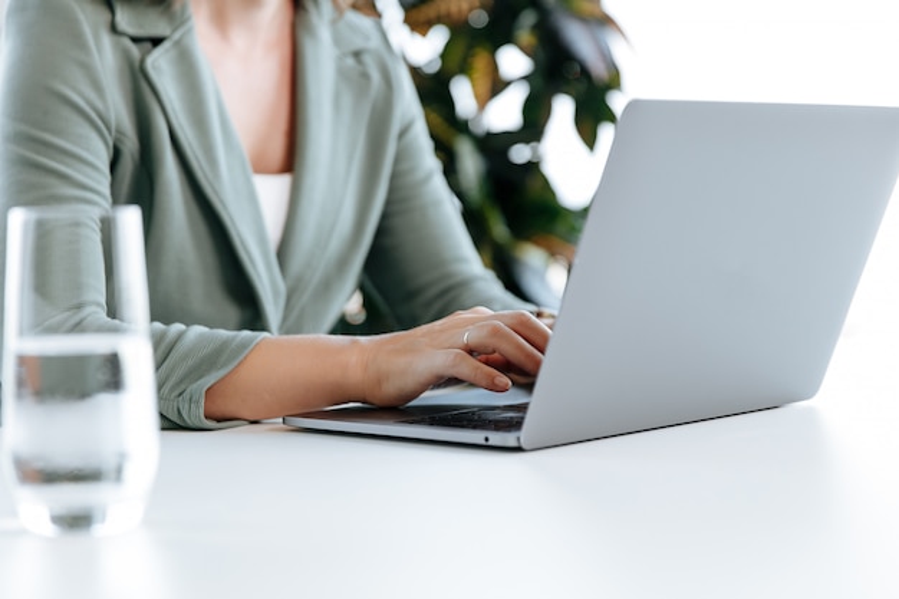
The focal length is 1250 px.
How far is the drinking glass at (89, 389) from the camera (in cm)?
58.2
